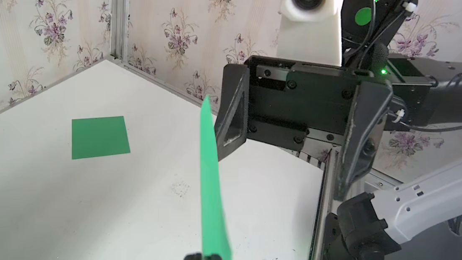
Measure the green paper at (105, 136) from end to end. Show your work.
Physical span ≈ 11.6 cm
Edge pixels: (72, 139), (126, 135)
Span in the image = √((126 − 72)² + (139 − 135)²) = 54 px
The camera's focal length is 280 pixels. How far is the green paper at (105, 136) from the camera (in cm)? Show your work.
Depth = focal length × physical span / span in the image = 280 × 11.6 / 54 = 60.1 cm
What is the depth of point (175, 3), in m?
0.821
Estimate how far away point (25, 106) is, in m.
0.662
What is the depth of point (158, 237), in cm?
49.5
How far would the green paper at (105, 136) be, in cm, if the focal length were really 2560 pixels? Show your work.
Depth = focal length × physical span / span in the image = 2560 × 11.6 / 54 = 549.9 cm
